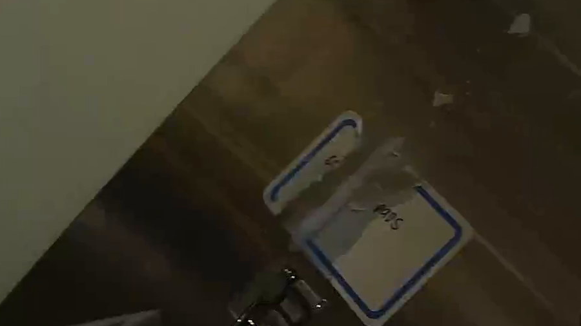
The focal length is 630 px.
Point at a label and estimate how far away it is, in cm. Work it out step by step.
Location: (340, 138)
Opposite edges: (269, 208), (360, 119)
Size in pixels = sqrt((360 - 269)^2 + (208 - 119)^2) = 127 px
True size ≈ 5.9 cm
Depth = focal length * true size / size in pixels = 630 * 5.9 / 127 = 29.3 cm
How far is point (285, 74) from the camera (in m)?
0.312
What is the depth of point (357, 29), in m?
0.307
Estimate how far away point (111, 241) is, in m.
0.312
